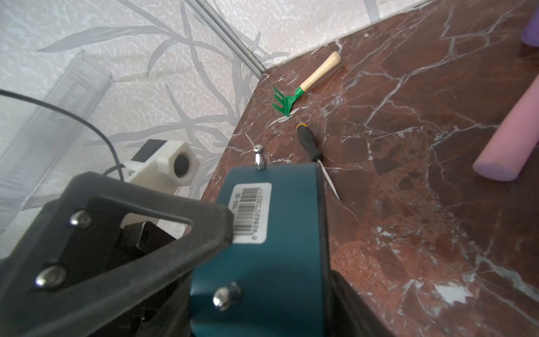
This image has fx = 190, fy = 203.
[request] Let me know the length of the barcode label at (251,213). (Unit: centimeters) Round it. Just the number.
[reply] 3
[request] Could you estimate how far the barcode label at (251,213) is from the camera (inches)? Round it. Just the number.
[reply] 3
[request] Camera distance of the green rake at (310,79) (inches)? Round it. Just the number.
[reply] 16
